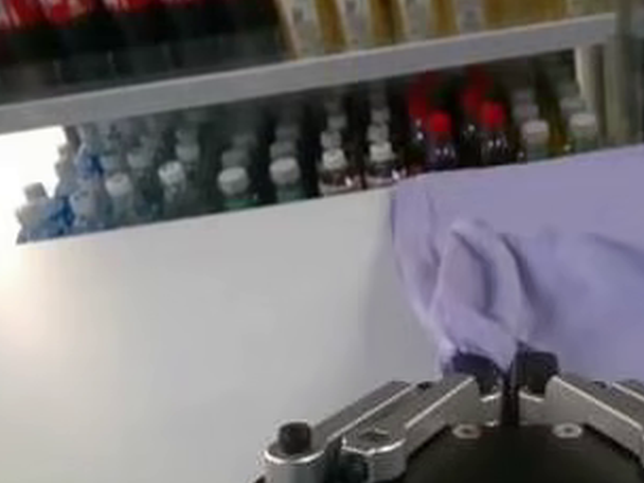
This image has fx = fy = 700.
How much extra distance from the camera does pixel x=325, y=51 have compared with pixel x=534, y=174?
From the camera, pixel x=325, y=51 is more distant than pixel x=534, y=174 by 533 millimetres.
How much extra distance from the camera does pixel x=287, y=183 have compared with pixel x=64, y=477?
From the camera, pixel x=287, y=183 is more distant than pixel x=64, y=477 by 722 millimetres.
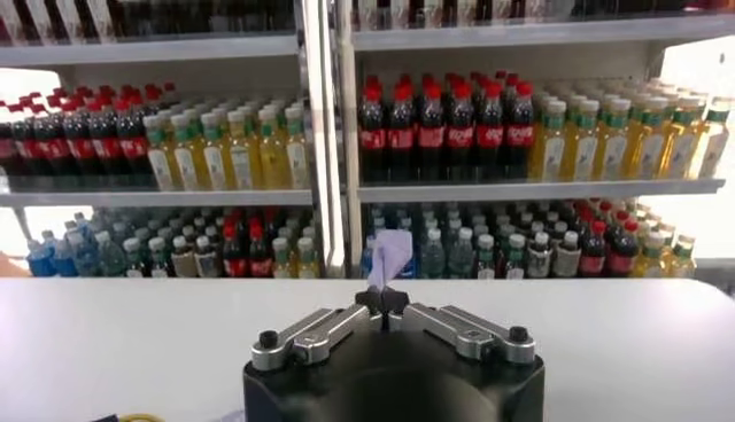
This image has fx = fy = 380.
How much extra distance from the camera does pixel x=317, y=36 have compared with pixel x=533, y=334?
From the camera, pixel x=317, y=36 is more distant than pixel x=533, y=334 by 380 millimetres.
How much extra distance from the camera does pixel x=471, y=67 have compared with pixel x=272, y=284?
From the camera, pixel x=471, y=67 is more distant than pixel x=272, y=284 by 711 millimetres.
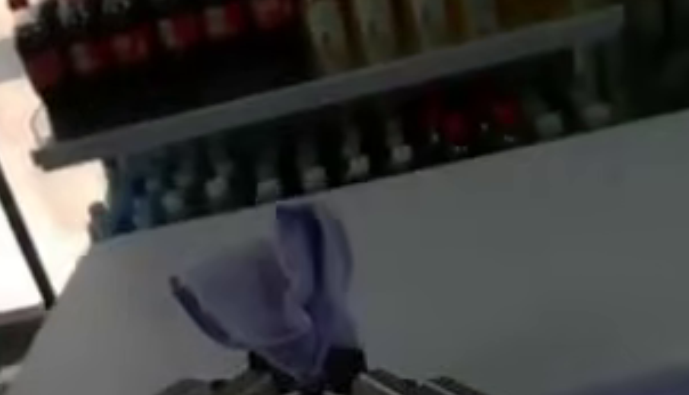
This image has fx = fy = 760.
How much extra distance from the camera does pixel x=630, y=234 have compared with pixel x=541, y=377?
From the camera, pixel x=630, y=234 is more distant than pixel x=541, y=377 by 87 millimetres.
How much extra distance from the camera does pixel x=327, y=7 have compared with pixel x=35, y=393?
From the camera, pixel x=327, y=7 is more distant than pixel x=35, y=393 by 619 millimetres.
